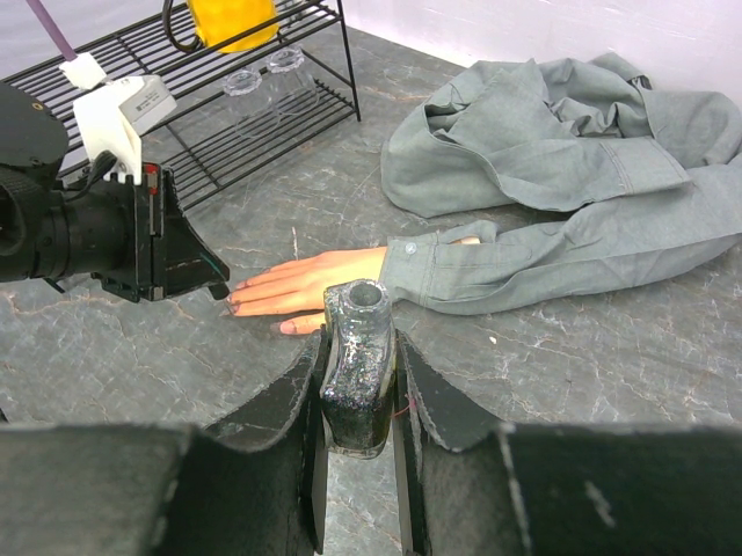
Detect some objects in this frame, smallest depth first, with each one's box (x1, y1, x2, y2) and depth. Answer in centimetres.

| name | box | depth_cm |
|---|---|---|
| gray shirt | [381, 54, 742, 315] | 41.8 |
| mannequin hand | [228, 247, 386, 335] | 44.4 |
| clear drinking glass | [224, 70, 278, 138] | 59.4 |
| clear drinking glass | [267, 46, 319, 116] | 61.3 |

